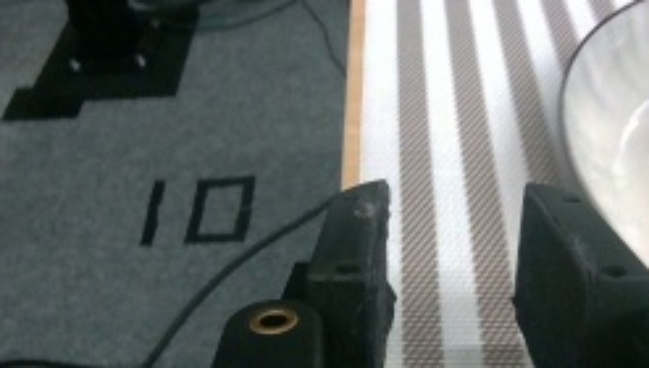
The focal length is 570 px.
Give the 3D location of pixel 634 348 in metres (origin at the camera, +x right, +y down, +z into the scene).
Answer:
(0.041, 0.022, 0.069)

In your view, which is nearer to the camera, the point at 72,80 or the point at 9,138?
the point at 9,138

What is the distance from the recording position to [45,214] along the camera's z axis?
107.9 centimetres

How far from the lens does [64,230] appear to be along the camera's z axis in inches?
41.35

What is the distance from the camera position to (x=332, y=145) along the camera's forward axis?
3.624 ft

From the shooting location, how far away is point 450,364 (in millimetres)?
155

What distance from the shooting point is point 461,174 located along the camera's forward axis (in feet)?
0.653

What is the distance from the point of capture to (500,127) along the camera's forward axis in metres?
0.212

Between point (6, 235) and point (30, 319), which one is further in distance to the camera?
point (6, 235)

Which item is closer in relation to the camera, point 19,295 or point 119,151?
point 19,295

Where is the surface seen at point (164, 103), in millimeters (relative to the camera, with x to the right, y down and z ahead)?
(-322, -163, 1236)

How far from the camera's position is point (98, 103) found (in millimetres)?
1259

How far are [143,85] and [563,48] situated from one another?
115.6 centimetres

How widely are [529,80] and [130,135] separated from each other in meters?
1.065

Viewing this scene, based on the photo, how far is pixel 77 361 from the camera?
2.890 ft

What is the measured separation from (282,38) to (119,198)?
1.701 feet

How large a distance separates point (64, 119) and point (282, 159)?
47.3 centimetres

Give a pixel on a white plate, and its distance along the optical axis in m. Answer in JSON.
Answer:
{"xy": [634, 161], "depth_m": 0.188}
